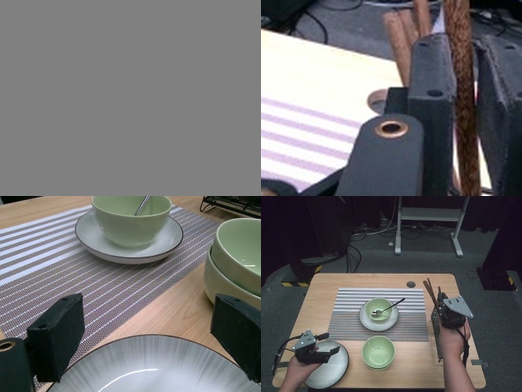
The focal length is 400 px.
(1) Estimate how far from the lens the chopstick at 459,33 is. Round it.
Solution: 0.10 m
(2) Let me know the depth of the spot at 396,148. Round it.
Solution: 0.07 m
(3) Need the closer of the spot at 466,59 and the spot at 332,1 to the camera.
Solution: the spot at 466,59
(4) If you stretched a string from the spot at 327,173 straight to the spot at 446,90, how long would it be? Round it.
Solution: 0.32 m
